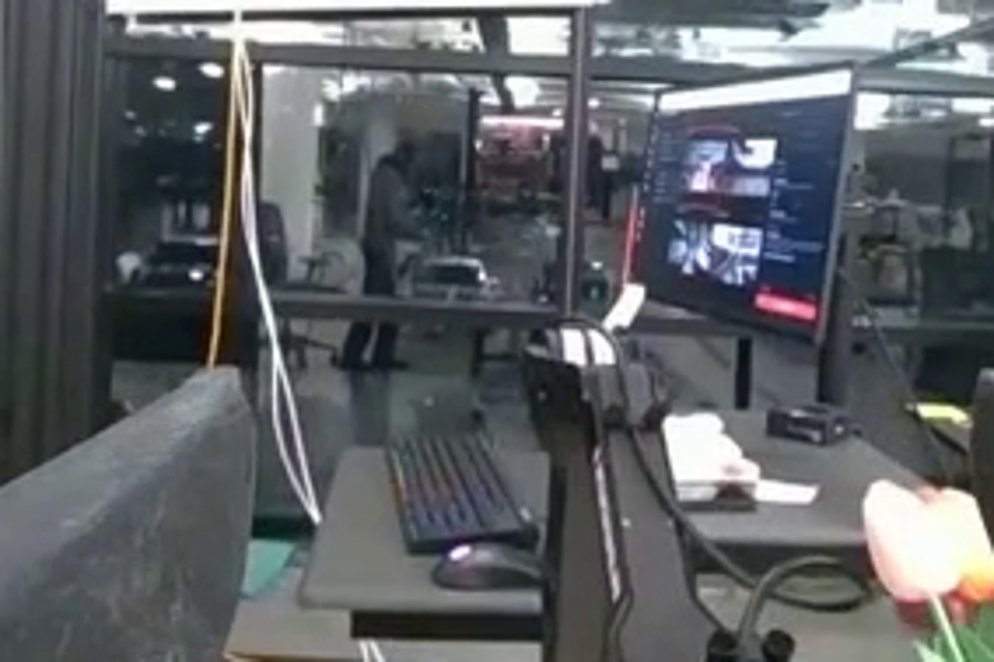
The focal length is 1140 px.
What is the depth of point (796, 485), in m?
1.380
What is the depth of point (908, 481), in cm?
142.9
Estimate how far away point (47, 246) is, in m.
0.726
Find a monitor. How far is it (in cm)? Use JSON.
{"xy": [733, 253], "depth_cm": 142.5}
